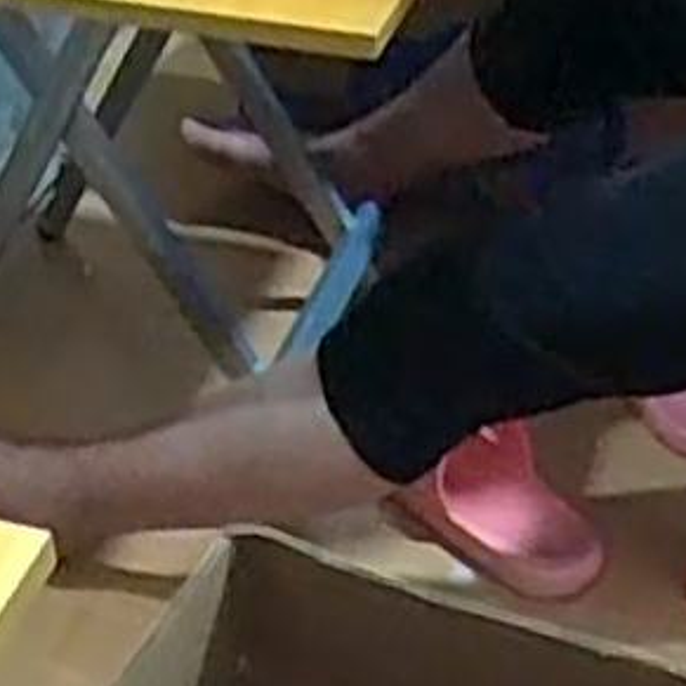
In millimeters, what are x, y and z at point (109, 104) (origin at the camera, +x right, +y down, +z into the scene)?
(-174, -178, 1189)

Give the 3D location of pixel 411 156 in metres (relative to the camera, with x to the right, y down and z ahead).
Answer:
(0.062, -0.169, 1.452)

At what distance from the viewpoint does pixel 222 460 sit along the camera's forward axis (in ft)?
3.619

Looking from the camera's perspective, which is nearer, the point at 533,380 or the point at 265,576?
the point at 265,576

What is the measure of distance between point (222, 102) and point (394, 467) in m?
0.552

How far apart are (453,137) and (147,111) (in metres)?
0.292

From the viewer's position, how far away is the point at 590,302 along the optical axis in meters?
1.014

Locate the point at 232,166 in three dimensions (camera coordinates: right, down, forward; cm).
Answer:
(-10.2, -16.3, 146.7)

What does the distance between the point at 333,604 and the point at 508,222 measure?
2.434 feet

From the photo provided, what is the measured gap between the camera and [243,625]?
2.895ft

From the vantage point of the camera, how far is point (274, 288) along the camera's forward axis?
1.543m

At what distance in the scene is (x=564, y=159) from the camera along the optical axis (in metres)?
1.407

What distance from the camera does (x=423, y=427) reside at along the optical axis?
1051 mm

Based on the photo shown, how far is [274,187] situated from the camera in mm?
1485

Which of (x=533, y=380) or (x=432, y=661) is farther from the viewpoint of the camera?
(x=533, y=380)

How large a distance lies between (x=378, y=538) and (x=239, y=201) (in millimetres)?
419

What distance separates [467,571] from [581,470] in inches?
7.11

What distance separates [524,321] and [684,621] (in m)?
0.295

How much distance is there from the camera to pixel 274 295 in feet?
5.046

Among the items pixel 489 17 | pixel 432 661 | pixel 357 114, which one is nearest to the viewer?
pixel 432 661

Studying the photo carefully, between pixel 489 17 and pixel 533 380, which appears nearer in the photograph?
pixel 533 380

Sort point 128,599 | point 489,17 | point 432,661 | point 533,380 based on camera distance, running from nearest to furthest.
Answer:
point 432,661 < point 533,380 < point 128,599 < point 489,17

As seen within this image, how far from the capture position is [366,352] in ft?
3.465
